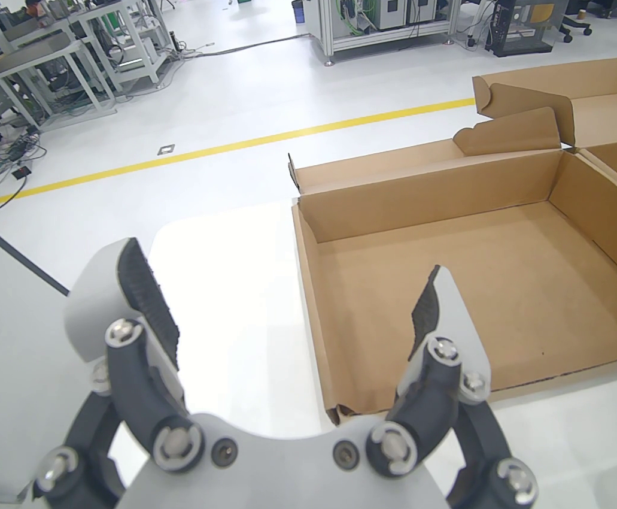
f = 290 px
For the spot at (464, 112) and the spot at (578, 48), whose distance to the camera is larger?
spot at (578, 48)
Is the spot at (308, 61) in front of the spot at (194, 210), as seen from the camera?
nope
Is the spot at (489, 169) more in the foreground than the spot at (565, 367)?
nope
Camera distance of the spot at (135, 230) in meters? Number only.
1.38
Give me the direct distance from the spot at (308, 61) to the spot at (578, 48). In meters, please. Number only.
2.22
